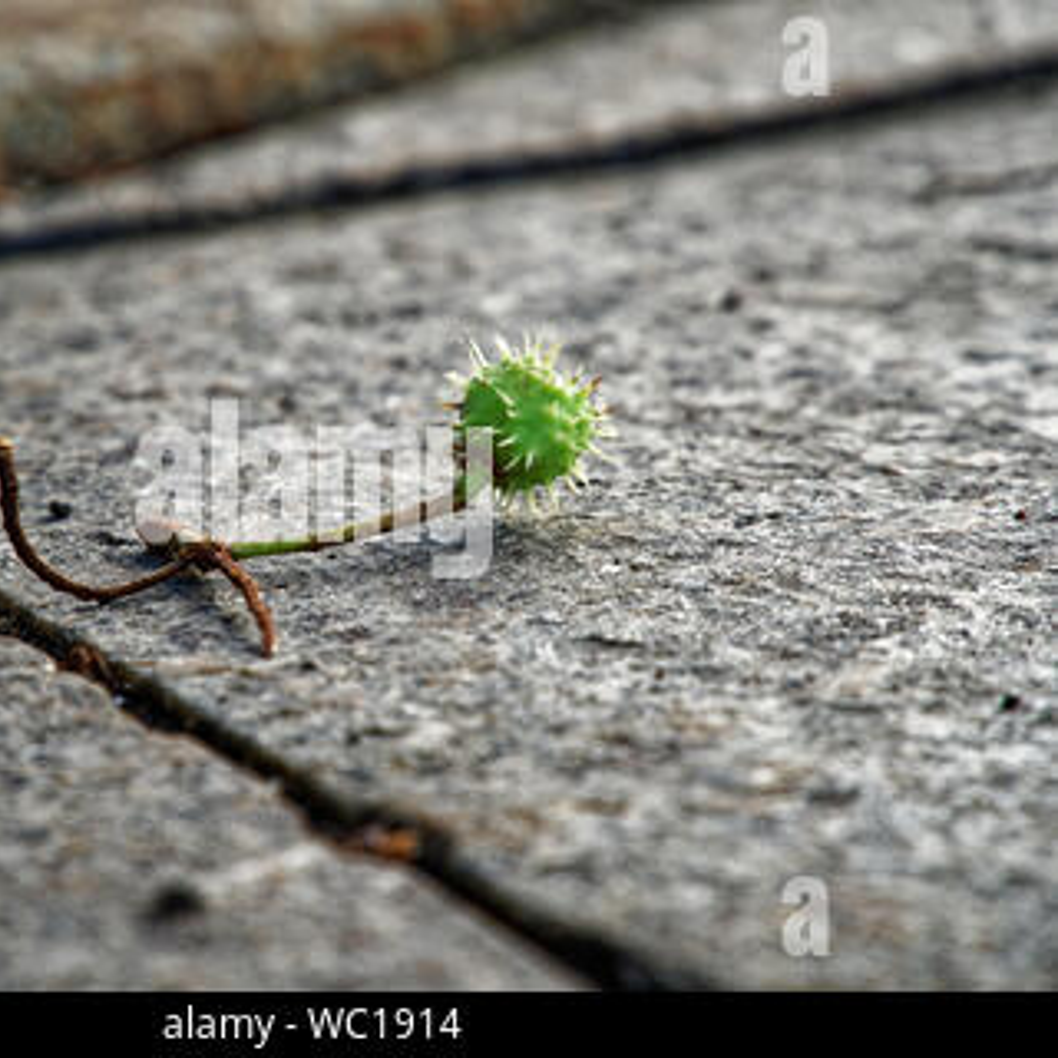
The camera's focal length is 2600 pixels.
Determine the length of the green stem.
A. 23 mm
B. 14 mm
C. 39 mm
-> C. 39 mm
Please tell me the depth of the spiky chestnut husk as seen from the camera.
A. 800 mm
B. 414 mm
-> B. 414 mm
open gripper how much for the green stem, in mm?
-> 3 mm.
